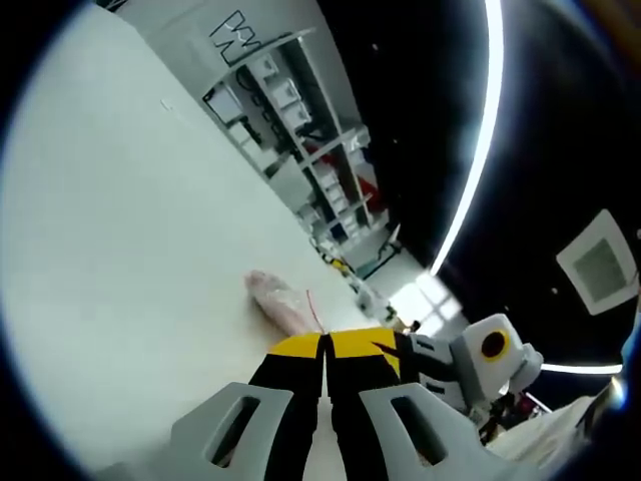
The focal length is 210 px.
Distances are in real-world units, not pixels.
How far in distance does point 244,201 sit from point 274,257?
0.148 meters

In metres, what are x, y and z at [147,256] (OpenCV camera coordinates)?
(-0.103, 0.010, 0.092)

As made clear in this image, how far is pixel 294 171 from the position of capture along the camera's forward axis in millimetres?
1518

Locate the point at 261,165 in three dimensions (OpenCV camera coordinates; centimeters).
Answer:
(-78.6, -92.4, 251.0)

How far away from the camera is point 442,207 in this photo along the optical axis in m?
3.525

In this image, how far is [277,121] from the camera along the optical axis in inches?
99.40

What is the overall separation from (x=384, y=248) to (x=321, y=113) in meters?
1.969

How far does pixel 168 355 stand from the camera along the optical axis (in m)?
0.066

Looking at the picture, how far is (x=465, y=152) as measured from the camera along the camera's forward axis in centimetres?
220.8

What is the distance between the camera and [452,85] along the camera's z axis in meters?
1.591

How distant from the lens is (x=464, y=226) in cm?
325.3

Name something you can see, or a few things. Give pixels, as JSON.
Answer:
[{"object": "resealable bag", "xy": [284, 303]}, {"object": "smooth white table", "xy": [131, 230]}]

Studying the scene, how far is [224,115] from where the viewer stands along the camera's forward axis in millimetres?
1850

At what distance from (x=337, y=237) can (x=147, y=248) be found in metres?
4.891

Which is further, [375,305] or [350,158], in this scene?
[350,158]

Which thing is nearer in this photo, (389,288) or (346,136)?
(346,136)

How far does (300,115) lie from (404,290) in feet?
15.898

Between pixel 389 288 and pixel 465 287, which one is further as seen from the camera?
pixel 389 288
